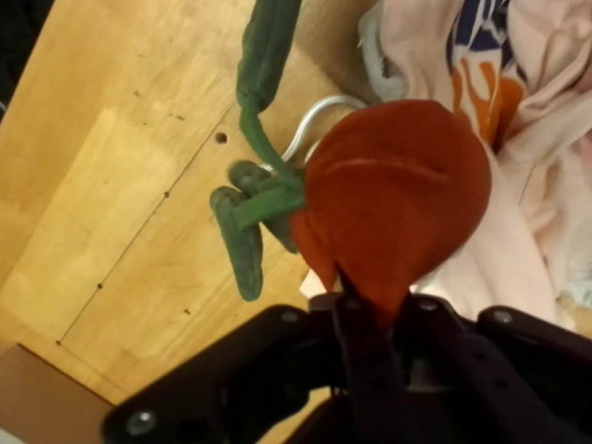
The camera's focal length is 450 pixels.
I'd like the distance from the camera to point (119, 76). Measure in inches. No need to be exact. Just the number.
13
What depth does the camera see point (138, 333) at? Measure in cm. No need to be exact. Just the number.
43
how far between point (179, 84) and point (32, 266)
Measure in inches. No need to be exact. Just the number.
10
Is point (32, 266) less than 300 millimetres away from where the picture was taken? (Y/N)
N
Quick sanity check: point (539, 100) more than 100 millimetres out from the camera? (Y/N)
Y
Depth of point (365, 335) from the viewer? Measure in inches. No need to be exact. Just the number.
4
